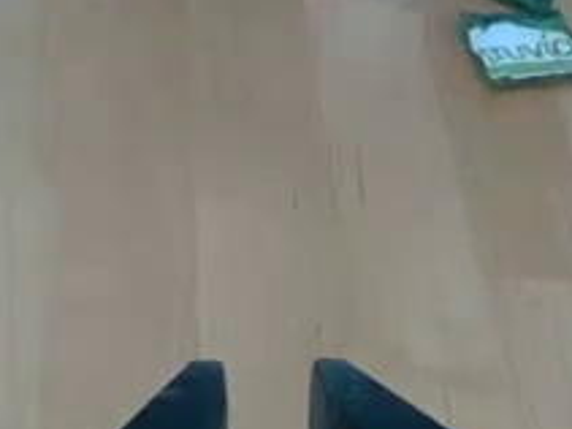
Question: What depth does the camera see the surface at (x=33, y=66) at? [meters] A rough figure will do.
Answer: 0.31

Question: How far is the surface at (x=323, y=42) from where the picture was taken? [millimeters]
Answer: 349

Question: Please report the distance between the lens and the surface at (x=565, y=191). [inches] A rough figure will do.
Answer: 13

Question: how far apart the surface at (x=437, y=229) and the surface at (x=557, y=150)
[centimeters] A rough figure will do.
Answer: 6

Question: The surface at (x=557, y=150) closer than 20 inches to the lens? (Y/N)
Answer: Y

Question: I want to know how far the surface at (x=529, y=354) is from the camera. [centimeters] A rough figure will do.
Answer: 29

